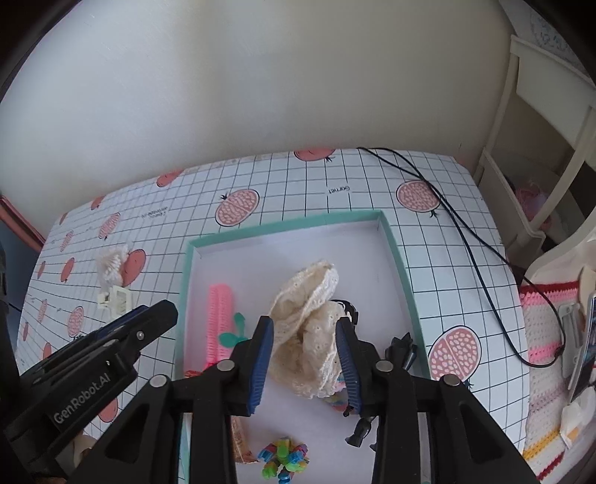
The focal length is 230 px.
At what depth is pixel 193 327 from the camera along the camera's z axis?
0.230 m

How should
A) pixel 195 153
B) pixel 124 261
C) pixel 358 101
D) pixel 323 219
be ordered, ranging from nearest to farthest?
1. pixel 323 219
2. pixel 124 261
3. pixel 358 101
4. pixel 195 153

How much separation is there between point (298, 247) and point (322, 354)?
142 millimetres

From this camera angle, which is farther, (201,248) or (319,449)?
(201,248)

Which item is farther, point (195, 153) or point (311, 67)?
point (195, 153)

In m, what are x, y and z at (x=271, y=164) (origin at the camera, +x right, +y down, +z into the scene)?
(-0.051, -0.162, 0.351)

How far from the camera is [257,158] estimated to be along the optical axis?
0.364m

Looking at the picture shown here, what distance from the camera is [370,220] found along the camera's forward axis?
0.820ft

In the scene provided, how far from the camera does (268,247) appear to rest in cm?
26.7

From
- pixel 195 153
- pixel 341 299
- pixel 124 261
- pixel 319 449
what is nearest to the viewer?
pixel 319 449

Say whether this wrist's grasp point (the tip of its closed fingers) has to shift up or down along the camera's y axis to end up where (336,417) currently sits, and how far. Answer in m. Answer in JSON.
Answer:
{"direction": "down", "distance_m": 0.104}

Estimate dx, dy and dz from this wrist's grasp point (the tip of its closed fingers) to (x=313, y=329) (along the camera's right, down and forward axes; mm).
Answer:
(7, 10, 25)

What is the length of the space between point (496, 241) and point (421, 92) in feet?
0.905

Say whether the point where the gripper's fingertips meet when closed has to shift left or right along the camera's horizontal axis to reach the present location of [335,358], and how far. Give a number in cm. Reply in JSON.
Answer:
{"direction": "right", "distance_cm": 2.1}

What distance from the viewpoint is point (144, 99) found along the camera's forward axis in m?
0.290

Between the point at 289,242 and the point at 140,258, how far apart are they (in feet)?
0.792

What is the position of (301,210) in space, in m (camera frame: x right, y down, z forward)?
(-0.001, -0.068, 0.294)

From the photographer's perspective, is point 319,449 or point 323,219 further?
point 323,219

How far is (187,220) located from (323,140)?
0.284 m

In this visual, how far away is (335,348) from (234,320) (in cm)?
11.2

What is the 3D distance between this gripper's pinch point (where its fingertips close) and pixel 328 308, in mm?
38

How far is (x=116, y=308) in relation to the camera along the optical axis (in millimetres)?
229

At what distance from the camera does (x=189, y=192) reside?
35.2 cm

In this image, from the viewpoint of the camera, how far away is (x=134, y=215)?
1.160 ft

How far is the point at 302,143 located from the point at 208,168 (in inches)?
7.27

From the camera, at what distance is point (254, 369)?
0.256 ft

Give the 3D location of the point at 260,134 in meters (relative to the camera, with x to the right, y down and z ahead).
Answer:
(-0.080, -0.248, 0.387)
